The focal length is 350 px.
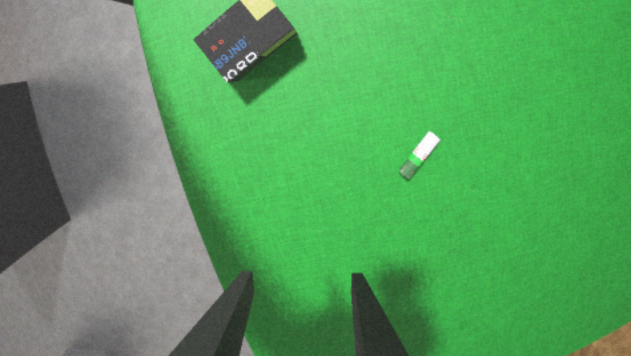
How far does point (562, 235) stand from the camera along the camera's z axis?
14.71 inches

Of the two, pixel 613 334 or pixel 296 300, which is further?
pixel 613 334

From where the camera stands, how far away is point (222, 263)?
38.5cm

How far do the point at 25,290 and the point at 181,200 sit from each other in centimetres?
138.9

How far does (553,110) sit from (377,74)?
211mm

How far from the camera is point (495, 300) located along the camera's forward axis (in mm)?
403

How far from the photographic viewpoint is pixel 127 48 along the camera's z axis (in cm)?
112.6

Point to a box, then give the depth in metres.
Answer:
(245,35), 0.265 metres

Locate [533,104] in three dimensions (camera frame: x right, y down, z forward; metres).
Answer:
(0.239, -0.079, 0.323)

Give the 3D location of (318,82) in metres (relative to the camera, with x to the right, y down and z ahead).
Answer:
(0.003, -0.091, 0.322)

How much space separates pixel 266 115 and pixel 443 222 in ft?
0.730

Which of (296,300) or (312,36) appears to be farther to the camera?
(296,300)

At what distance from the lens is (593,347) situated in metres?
0.701

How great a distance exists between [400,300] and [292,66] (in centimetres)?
29.8

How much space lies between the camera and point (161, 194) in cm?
130.7

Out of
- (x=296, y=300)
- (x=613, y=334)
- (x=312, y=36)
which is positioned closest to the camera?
(x=312, y=36)

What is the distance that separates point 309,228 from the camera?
369mm

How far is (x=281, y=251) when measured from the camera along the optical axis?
0.379 m

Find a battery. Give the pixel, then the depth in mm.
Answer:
(418, 155), 329 mm
